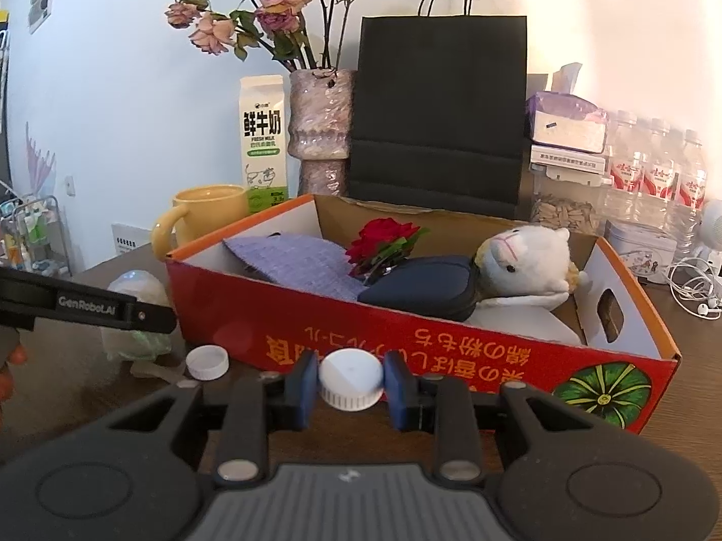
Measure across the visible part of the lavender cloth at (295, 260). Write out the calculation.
Actual size ≈ 10.5 cm
Edge pixels: (224, 243), (348, 274)
Size in pixels = √((348 − 224)² + (274 − 243)²) = 128 px
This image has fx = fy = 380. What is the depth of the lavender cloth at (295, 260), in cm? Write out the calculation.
Depth = focal length × actual size / size in pixels = 380 × 10.5 / 128 = 31.2 cm
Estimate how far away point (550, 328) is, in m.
0.222
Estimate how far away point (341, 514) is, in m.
0.046
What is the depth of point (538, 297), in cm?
24.5
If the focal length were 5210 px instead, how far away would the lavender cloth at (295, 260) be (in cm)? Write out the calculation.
Depth = focal length × actual size / size in pixels = 5210 × 10.5 / 128 = 427.4 cm
